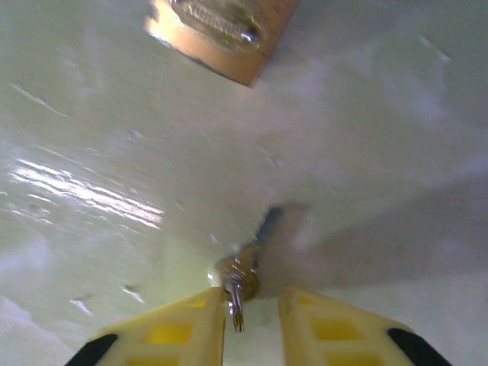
TCP to the small metal key at (232, 274) along tool axis: 0.6 cm
the small metal key at (232, 274) lateral offset: left 0.6 cm
